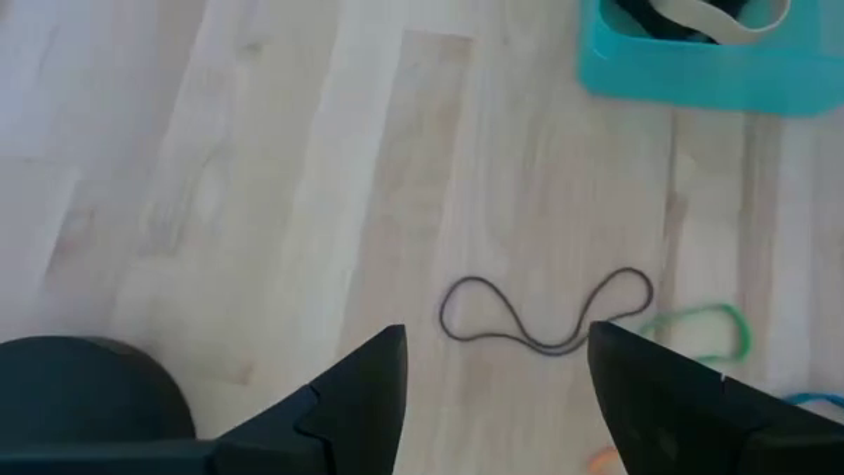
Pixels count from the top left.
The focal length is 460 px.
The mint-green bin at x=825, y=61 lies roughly 256 mm from the fingertips.
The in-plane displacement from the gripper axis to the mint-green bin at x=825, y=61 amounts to 185 mm to the right and 72 mm up.
